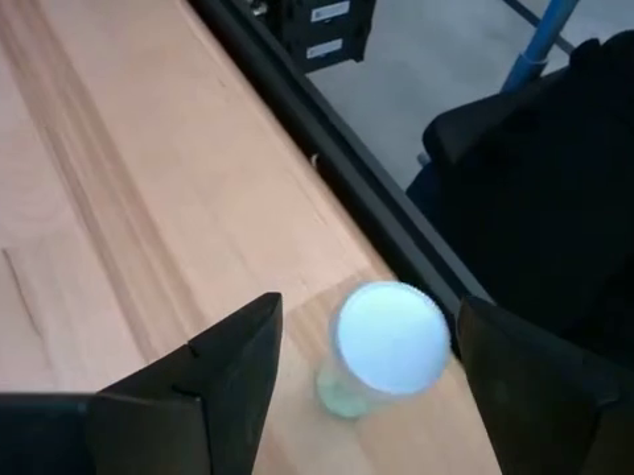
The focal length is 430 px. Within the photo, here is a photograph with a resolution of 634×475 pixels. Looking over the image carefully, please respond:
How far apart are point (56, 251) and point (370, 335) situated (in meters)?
0.134

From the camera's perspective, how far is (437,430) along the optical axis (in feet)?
0.482

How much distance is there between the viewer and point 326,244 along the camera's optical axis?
0.181m

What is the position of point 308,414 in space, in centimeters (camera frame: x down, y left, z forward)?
(6.1, 0.3, 14.5)

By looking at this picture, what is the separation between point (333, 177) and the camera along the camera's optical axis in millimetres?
201

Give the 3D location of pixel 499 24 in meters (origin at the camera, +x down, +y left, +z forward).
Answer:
(-0.734, -0.630, 1.446)

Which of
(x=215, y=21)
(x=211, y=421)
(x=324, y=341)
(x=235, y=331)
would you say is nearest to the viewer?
(x=211, y=421)

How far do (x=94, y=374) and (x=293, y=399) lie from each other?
68 mm

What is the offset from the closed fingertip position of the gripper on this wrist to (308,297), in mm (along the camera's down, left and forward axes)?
(3, 17, 59)

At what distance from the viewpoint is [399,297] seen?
0.100 meters

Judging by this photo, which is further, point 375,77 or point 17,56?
point 375,77

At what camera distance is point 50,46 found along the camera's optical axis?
22.5 centimetres

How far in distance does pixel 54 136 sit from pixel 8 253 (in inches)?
2.37

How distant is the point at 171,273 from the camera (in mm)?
167

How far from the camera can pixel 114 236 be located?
0.173 metres

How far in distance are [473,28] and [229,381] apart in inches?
63.94

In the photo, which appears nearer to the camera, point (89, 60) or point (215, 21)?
point (89, 60)

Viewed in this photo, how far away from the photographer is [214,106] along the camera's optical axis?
0.708ft

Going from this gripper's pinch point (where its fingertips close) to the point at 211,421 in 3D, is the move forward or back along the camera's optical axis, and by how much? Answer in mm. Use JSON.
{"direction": "back", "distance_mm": 48}

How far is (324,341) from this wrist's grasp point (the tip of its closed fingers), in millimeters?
55

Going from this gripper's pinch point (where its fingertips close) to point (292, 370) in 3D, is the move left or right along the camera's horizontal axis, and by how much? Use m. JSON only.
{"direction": "left", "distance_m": 0.023}

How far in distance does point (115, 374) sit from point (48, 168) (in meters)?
0.098

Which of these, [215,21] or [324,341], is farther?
[215,21]

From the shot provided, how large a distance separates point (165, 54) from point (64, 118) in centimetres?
6.4

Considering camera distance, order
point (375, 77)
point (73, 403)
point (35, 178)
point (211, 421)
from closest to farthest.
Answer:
point (73, 403) → point (211, 421) → point (35, 178) → point (375, 77)

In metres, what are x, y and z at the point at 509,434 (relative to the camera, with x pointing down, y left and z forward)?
(0.038, -0.037, 0.080)

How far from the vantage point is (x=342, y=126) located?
8.33 inches
